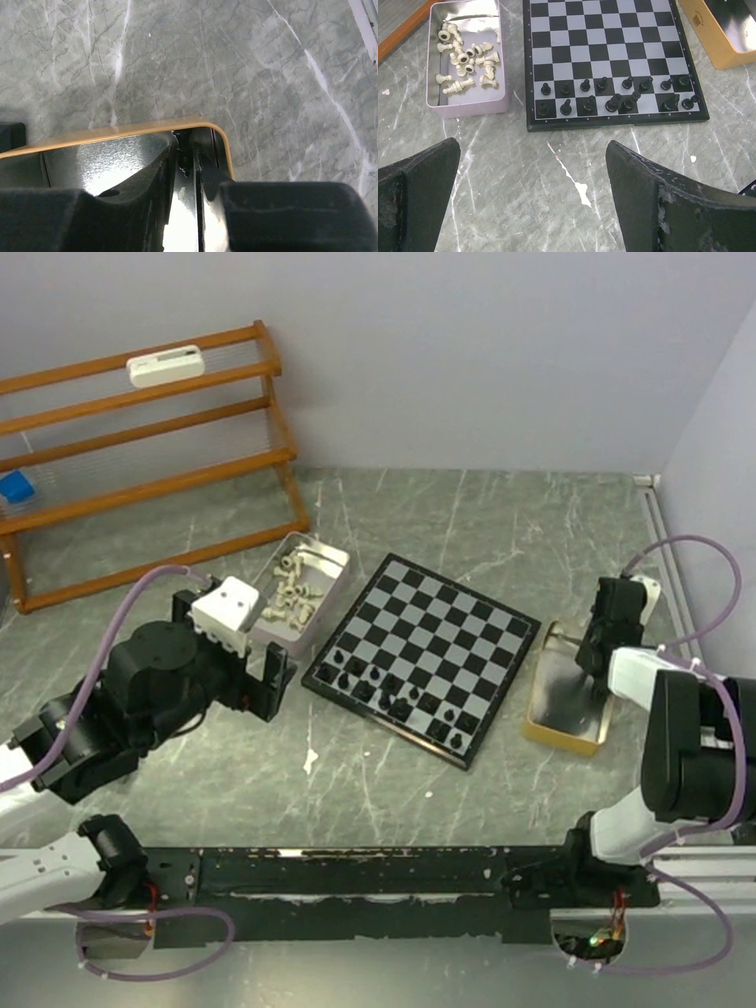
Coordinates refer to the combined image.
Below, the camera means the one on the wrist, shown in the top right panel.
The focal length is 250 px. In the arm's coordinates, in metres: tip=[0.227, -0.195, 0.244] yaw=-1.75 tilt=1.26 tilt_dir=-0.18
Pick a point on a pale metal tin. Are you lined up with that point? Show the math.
Pale metal tin: at (464, 107)
Spot straight below the gripper: (537, 184)
Error right in the picture ≈ -0.107 m
Error up in the picture ≈ 0.104 m
Picture right, in the arm's axes = (cos(yaw), sin(yaw)) = (cos(-1.75), sin(-1.75)) = (-0.178, -0.984)
Picture up, in the arm's axes = (-sin(yaw), cos(yaw)) = (0.984, -0.178)
Move = error right * picture right + error up * picture up = -0.107 * (-0.178, -0.984) + 0.104 * (0.984, -0.178) = (0.121, 0.087) m
New position = tip + move = (0.227, -0.195) + (0.121, 0.087) = (0.348, -0.108) m
Distance to move = sqrt(0.121^2 + 0.087^2) = 0.149 m
Lined up (within 0.02 m)? 0.149 >= 0.02, so no
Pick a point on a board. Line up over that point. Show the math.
Board: at (613, 30)
Spot straight below the gripper: (537, 184)
Error right in the picture ≈ 0.128 m
Error up in the picture ≈ 0.260 m
Picture right, in the arm's axes = (cos(yaw), sin(yaw)) = (cos(-1.75), sin(-1.75)) = (-0.178, -0.984)
Picture up, in the arm's axes = (-sin(yaw), cos(yaw)) = (0.984, -0.178)
Move = error right * picture right + error up * picture up = 0.128 * (-0.178, -0.984) + 0.260 * (0.984, -0.178) = (0.233, -0.172) m
New position = tip + move = (0.227, -0.195) + (0.233, -0.172) = (0.460, -0.367) m
Distance to move = sqrt(0.233^2 + (-0.172)^2) = 0.290 m
Lined up already (within 0.02 m)? 0.290 >= 0.02, so no
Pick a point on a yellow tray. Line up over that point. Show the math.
Yellow tray: at (712, 38)
Spot straight below the gripper: (537, 184)
Error right in the picture ≈ 0.290 m
Error up in the picture ≈ 0.235 m
Picture right, in the arm's axes = (cos(yaw), sin(yaw)) = (cos(-1.75), sin(-1.75)) = (-0.178, -0.984)
Picture up, in the arm's axes = (-sin(yaw), cos(yaw)) = (0.984, -0.178)
Move = error right * picture right + error up * picture up = 0.290 * (-0.178, -0.984) + 0.235 * (0.984, -0.178) = (0.180, -0.327) m
New position = tip + move = (0.227, -0.195) + (0.180, -0.327) = (0.407, -0.522) m
Distance to move = sqrt(0.180^2 + (-0.327)^2) = 0.373 m
Lined up already (within 0.02 m)? 0.373 >= 0.02, so no
